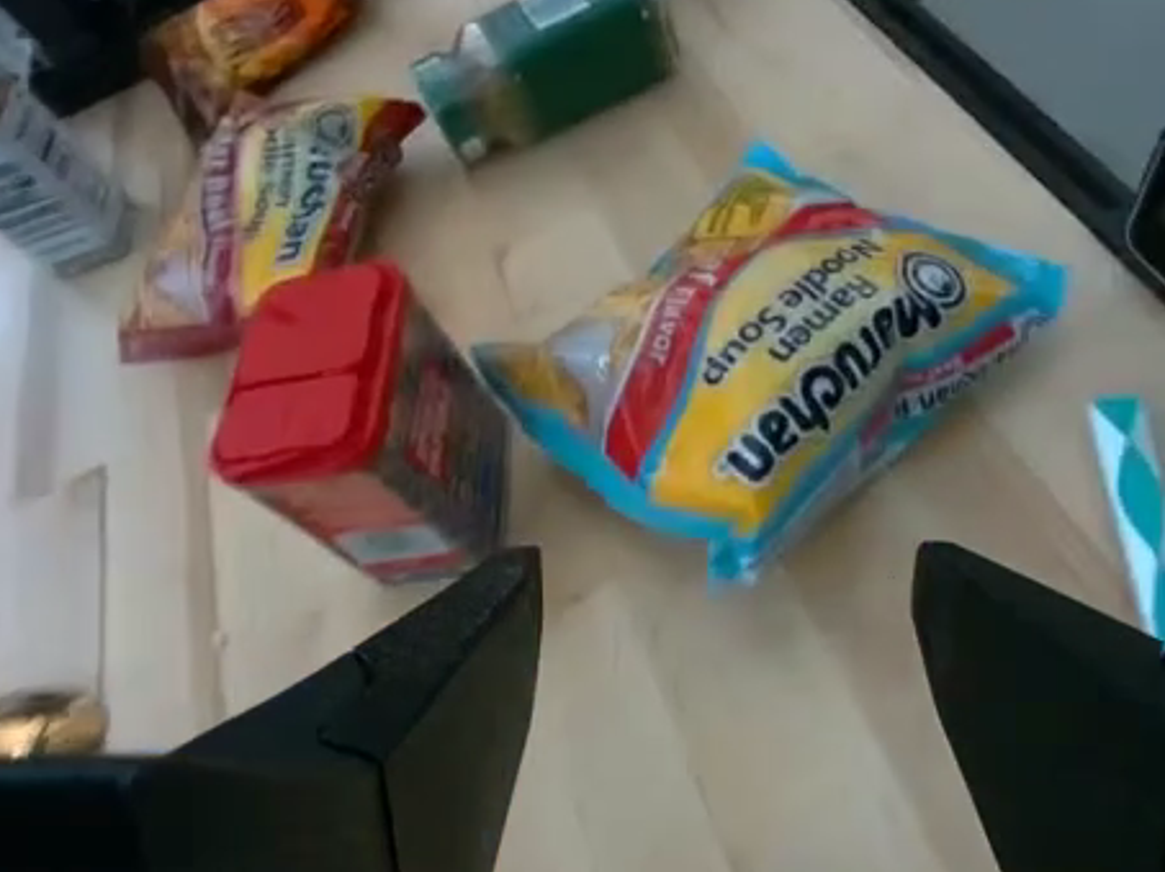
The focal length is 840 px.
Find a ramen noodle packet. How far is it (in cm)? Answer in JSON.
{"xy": [744, 381], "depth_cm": 20.7}
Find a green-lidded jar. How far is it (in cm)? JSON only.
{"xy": [569, 50], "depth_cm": 33.8}
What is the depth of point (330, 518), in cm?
22.0
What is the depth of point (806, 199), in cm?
24.3
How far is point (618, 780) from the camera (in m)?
0.22
